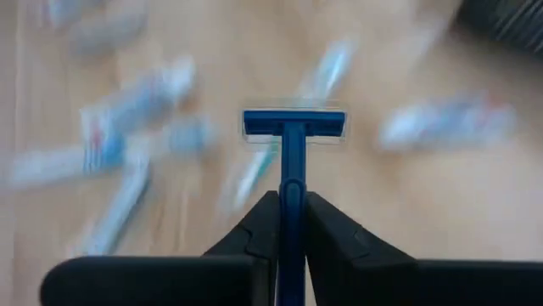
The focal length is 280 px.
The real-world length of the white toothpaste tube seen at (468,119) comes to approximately 11.5 cm.
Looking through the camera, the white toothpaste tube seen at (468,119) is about 22.7 cm away.
